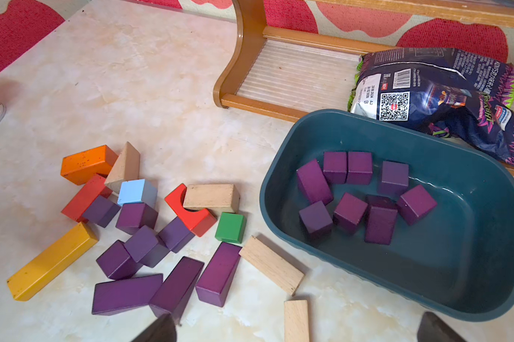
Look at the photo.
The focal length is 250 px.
Q: Tell me if the yellow bar is wider than 0.019 metres.
A: Yes.
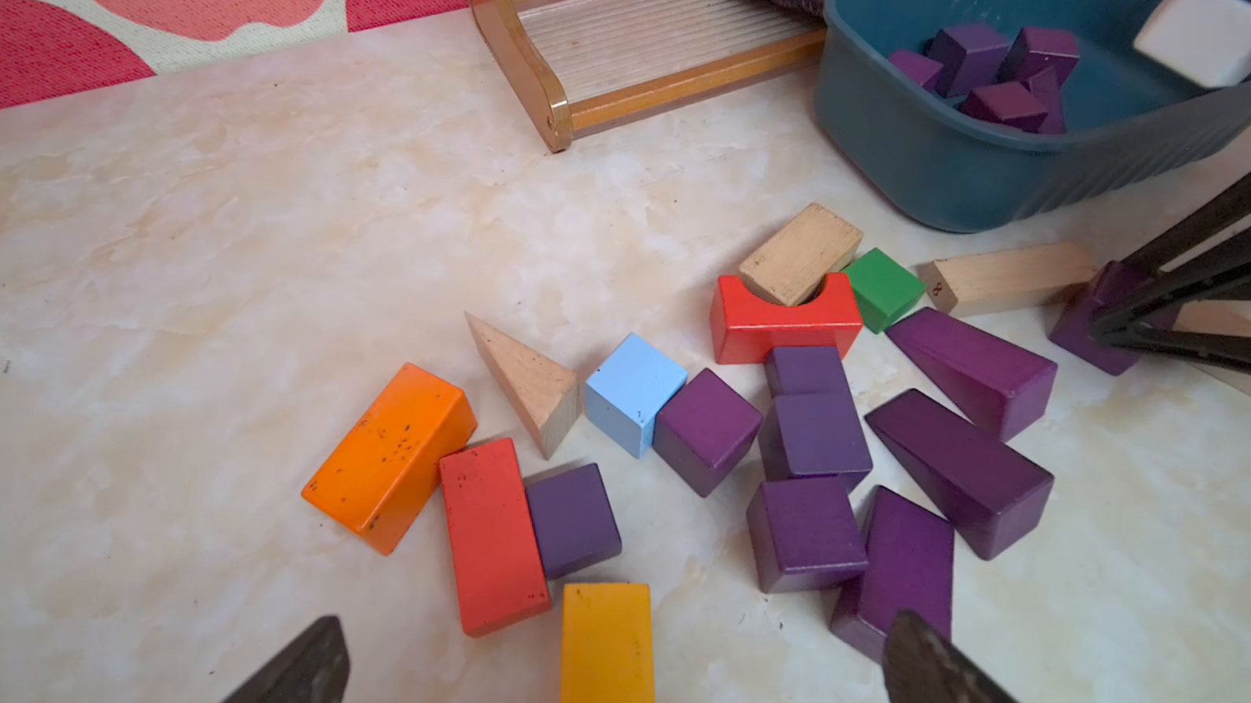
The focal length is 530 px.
Q: Tell me if the long purple brick @ x=989, y=490 is wider than 0.02 metres.
A: Yes.
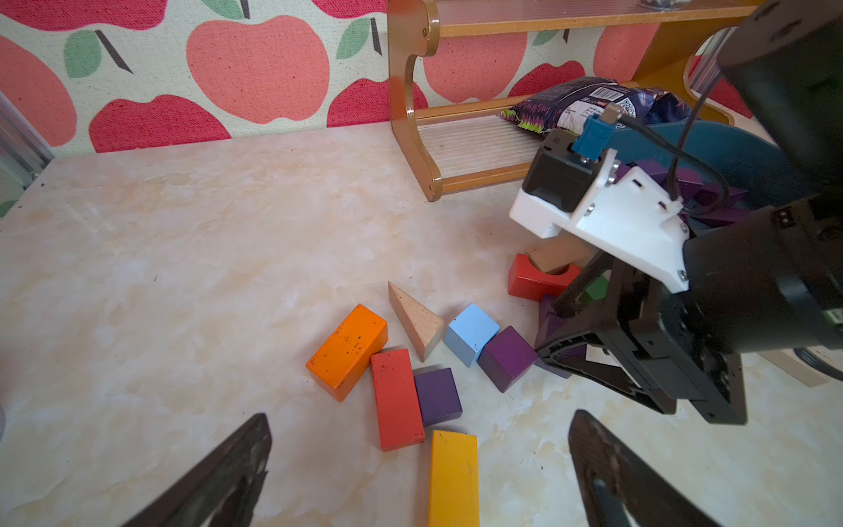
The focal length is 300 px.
Q: Tell me if the purple cube @ x=440, y=407 is wider than 0.01 metres.
A: Yes.
